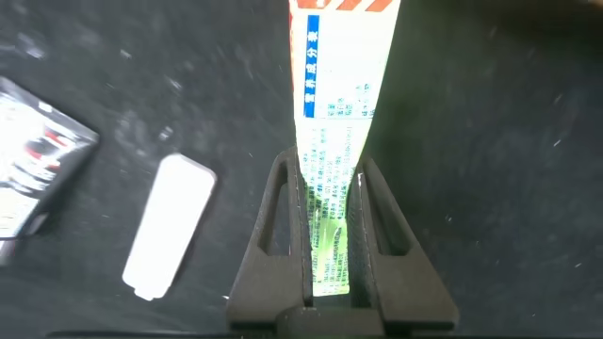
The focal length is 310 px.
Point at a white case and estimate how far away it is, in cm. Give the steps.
Location: (170, 226)
Edge pixels: (141, 217), (191, 239)
Apparent span = √((191 − 141)² + (239 − 217)²) = 55 px
Physical span ≈ 4.1 cm
Distance = focal length × physical span / apparent span = 310 × 4.1 / 55 = 23.1 cm
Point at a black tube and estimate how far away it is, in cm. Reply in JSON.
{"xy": [34, 174], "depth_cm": 21.1}
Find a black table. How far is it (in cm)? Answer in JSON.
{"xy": [499, 169], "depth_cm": 19.0}
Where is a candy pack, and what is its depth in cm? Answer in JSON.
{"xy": [333, 140], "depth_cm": 9.8}
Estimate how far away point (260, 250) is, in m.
0.085
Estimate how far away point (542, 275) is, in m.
0.211
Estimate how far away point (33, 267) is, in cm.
27.6
